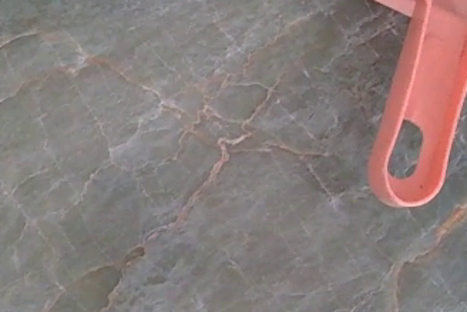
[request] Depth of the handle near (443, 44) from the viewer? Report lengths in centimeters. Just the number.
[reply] 21
